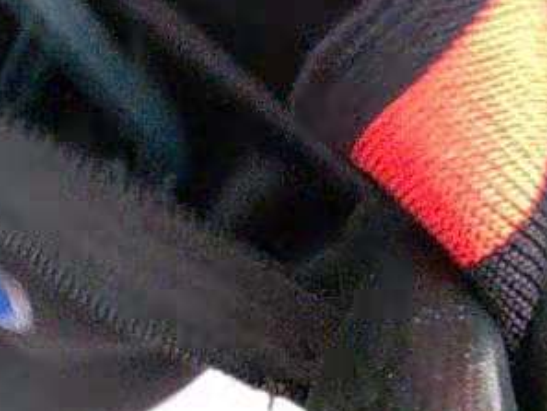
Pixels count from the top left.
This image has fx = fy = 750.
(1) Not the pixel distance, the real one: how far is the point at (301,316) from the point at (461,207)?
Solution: 0.024 metres
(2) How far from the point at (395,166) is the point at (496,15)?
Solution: 0.015 metres
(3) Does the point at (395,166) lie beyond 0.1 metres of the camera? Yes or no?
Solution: No
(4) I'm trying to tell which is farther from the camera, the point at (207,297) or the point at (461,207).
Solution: The point at (207,297)
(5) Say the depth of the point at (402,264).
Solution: 0.063 metres
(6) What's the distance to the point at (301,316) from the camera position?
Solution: 0.079 metres
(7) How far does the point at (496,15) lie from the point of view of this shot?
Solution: 0.060 metres
